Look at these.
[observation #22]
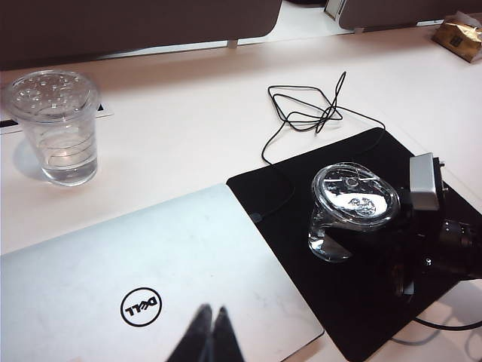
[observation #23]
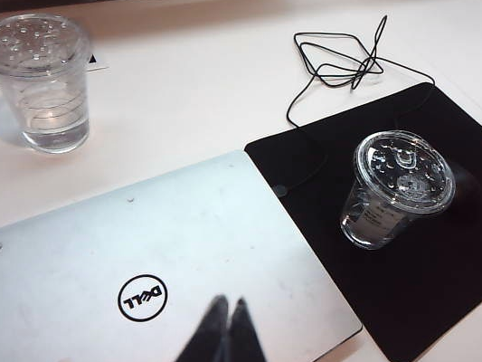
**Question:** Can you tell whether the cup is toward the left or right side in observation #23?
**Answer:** Right.

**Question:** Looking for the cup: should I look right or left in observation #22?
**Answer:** Left.

